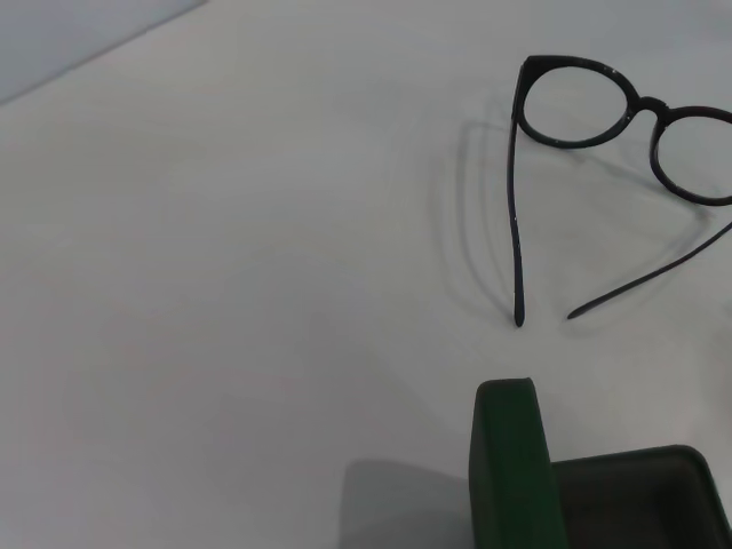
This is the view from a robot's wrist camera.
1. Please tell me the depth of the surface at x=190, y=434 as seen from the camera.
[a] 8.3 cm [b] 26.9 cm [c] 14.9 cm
b
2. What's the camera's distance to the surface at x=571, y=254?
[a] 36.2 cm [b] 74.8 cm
a
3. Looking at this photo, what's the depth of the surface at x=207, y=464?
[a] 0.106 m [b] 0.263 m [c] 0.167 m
b
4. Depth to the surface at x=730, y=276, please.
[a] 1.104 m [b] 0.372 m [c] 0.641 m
b
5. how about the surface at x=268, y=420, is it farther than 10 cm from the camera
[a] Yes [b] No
a
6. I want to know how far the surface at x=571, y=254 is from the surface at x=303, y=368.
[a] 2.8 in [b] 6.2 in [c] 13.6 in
b
